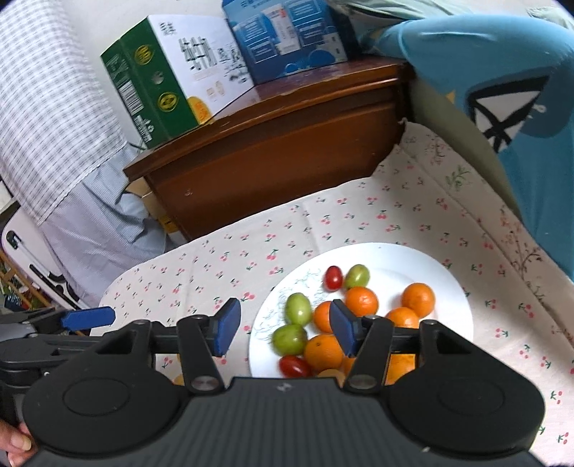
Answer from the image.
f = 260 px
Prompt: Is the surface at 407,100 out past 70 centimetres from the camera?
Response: no

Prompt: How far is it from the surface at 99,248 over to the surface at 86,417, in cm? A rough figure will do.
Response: roughly 71 centimetres

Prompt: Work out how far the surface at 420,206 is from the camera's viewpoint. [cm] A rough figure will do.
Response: roughly 30 centimetres

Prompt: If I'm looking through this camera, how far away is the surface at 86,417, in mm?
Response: roughly 35 millimetres

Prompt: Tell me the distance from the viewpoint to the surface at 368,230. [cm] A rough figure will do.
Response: roughly 32 centimetres

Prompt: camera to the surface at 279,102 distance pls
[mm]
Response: roughly 326 millimetres

